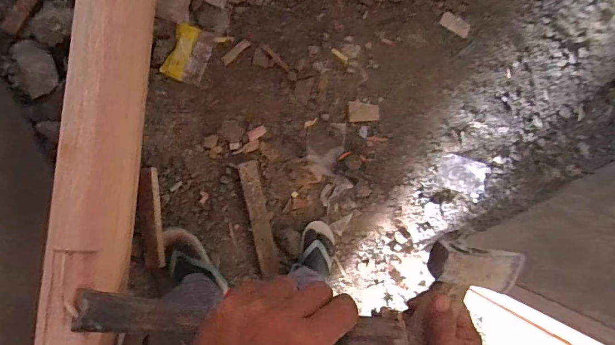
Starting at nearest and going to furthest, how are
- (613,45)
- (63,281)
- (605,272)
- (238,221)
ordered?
(63,281) → (605,272) → (238,221) → (613,45)

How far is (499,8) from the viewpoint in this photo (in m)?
1.208

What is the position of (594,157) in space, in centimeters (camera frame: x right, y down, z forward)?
(86.1, -4.6, 120.2)

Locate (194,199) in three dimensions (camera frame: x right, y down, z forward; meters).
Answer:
(-0.309, 0.074, 1.095)

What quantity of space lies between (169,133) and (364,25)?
0.632m

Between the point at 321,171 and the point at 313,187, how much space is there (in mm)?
52

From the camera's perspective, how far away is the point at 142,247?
104.0cm

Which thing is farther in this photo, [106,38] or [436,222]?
[436,222]

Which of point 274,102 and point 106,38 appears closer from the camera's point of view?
point 106,38

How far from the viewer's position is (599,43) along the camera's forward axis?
1.243 meters

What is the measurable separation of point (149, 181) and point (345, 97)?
591mm

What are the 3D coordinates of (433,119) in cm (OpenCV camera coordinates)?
(37.5, -15.8, 119.0)

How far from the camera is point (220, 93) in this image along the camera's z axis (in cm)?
111.3

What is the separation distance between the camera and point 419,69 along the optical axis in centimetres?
119.4

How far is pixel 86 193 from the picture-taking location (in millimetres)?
303

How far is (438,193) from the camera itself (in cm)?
116.5

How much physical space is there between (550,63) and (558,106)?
132mm

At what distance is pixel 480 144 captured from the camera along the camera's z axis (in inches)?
46.54

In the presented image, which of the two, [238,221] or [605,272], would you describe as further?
[238,221]

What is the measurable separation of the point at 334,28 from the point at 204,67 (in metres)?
0.386

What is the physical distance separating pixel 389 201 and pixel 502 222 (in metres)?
0.314

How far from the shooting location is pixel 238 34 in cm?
112.0

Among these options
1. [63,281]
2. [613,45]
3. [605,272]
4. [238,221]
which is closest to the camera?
[63,281]
